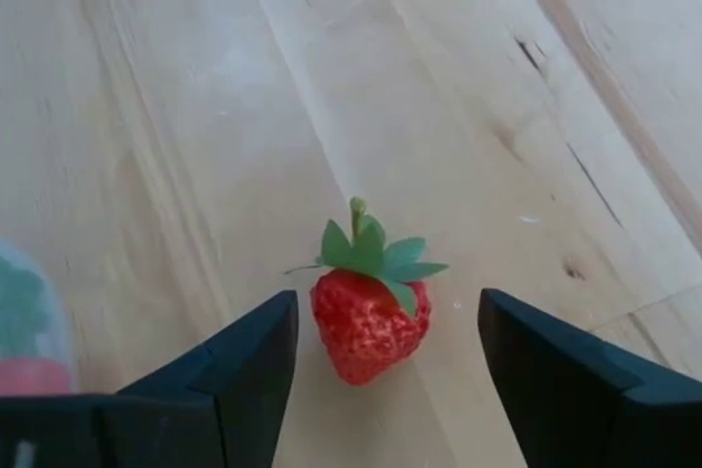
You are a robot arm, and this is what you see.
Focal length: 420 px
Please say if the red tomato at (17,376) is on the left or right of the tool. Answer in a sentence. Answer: The red tomato at (17,376) is positioned to the gripper's left.
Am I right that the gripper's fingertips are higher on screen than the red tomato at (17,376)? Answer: Yes.
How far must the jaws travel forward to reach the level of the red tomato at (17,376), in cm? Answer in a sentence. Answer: Only counting the approach direction, the red tomato at (17,376) is forward of the fingertip plane by 0.9 centimetres.
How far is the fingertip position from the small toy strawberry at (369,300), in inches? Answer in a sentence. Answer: Measured from the fingertips, the small toy strawberry at (369,300) is 0.4 inches away.
